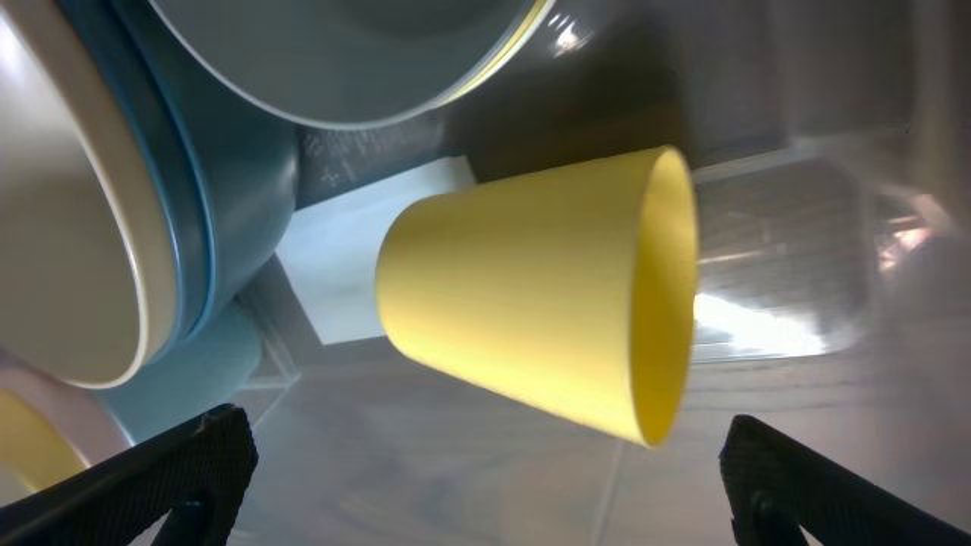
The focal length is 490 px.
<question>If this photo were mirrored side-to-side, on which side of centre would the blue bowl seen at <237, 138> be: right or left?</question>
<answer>Right</answer>
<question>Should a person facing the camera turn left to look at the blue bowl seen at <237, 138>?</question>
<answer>No</answer>
